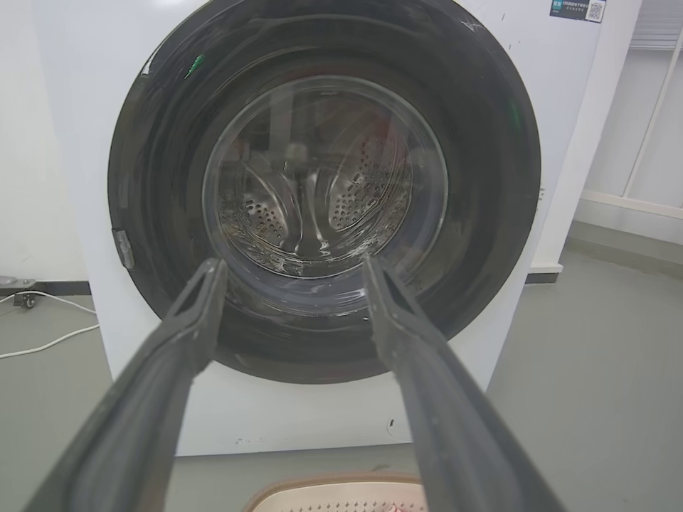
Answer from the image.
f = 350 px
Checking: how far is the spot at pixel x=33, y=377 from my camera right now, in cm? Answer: 73.4 cm or so.
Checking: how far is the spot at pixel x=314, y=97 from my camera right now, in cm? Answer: 39.8 cm or so.
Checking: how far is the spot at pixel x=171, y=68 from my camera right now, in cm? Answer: 31.7 cm or so.
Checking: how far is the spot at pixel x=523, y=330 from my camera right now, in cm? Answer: 108.8 cm or so.
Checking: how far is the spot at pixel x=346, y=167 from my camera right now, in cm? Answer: 46.8 cm or so.
